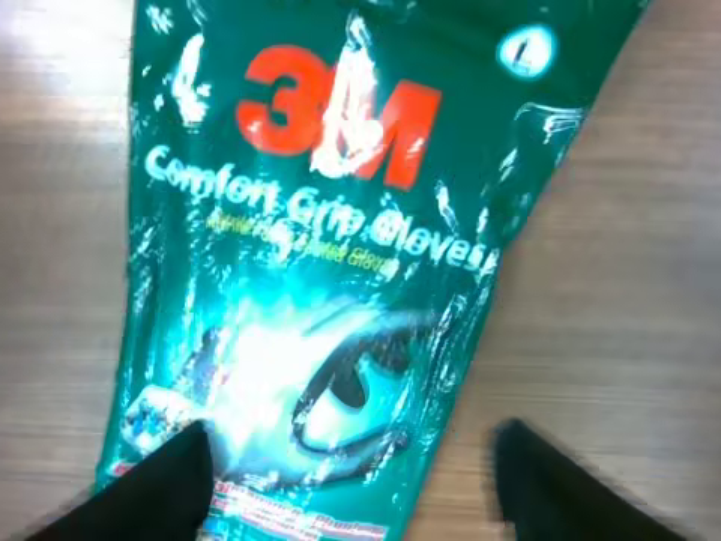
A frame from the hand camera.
[INFO] the surface at column 552, row 95 z-depth: 15 centimeters
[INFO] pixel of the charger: Not found
[INFO] the surface at column 296, row 65 distance from lens: 15 centimeters
